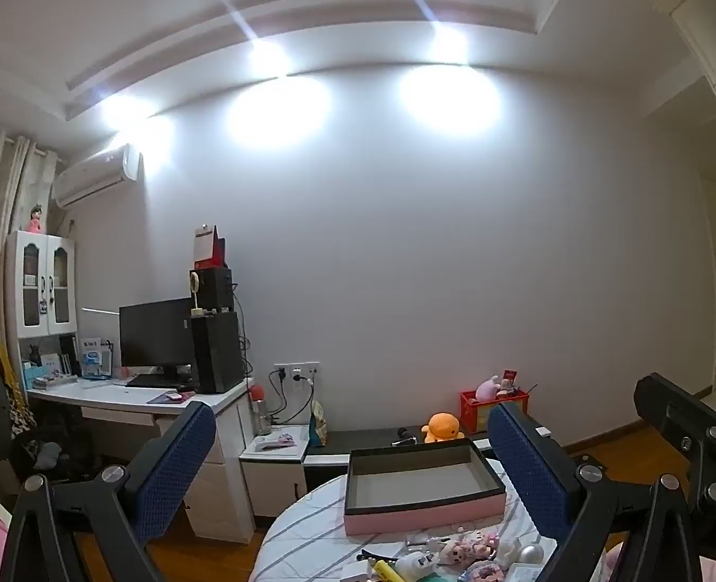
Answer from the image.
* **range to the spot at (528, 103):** 171cm
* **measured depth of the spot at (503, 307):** 166cm
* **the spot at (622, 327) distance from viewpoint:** 163cm
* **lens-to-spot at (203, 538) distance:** 114cm
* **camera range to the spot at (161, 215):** 174cm
